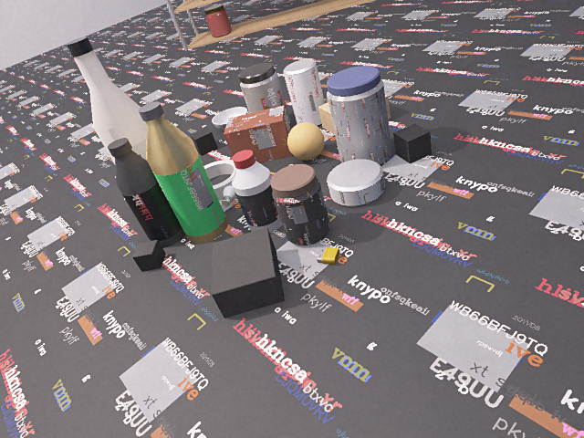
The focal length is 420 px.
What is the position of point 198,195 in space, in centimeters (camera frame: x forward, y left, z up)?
(61.2, 13.5, 3.4)

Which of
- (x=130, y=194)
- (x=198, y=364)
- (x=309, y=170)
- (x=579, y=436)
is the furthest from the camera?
(x=130, y=194)

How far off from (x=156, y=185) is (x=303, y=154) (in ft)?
0.847

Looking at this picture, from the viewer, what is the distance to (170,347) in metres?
0.508

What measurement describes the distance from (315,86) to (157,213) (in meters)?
0.400

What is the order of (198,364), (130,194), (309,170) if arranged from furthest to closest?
(130,194) → (309,170) → (198,364)

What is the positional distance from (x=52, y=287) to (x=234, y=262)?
1.098ft

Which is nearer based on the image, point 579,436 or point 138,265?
point 579,436

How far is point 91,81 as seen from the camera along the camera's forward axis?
596mm

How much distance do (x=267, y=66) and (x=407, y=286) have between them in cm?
55.5

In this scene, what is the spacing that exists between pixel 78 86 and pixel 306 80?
129.4 centimetres

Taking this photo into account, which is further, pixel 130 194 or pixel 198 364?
pixel 130 194

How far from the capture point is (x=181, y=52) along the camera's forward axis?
1.722 meters

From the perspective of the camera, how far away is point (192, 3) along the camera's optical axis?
1.700m

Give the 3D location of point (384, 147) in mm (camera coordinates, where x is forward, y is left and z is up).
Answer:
(683, -149, 115)

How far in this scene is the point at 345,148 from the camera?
686 millimetres

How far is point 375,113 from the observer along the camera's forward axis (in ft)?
2.107

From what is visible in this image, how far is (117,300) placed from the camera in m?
0.600

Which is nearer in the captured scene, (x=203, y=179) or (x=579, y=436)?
(x=579, y=436)

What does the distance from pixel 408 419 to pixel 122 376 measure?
1.053ft

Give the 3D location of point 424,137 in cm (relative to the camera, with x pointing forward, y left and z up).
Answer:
(66.8, -20.9, 12.9)

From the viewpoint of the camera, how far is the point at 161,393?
460mm

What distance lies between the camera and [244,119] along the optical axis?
0.809 m
